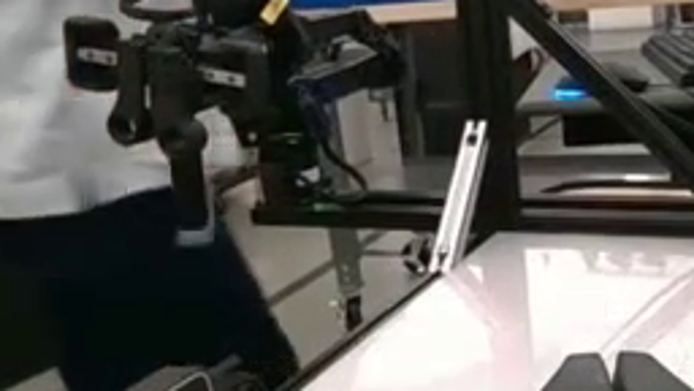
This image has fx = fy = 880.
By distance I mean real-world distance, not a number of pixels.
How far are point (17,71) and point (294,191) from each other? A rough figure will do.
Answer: The distance is about 12 inches.
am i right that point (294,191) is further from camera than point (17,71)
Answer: Yes
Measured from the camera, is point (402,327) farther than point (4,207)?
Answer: No
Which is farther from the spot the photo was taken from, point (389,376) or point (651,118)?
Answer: My answer is point (651,118).
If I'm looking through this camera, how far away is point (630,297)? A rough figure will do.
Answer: I'd estimate 25 inches.
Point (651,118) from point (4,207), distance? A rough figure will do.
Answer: About 23 inches.
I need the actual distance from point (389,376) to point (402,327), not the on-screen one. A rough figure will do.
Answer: It's about 3 inches.
